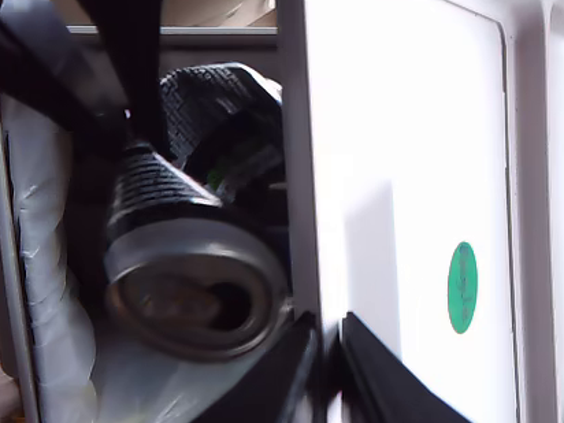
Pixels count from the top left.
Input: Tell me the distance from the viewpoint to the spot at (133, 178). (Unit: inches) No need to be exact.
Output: Approx. 8 inches.
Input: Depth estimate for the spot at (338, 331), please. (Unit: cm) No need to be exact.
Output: Approx. 12 centimetres.
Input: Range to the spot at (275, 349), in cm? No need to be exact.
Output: Approx. 11 centimetres.
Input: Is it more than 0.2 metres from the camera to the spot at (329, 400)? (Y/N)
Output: N.
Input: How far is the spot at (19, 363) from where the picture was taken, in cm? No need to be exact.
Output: Approx. 31 centimetres.
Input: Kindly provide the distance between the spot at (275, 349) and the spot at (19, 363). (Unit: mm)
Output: Approx. 244 millimetres.
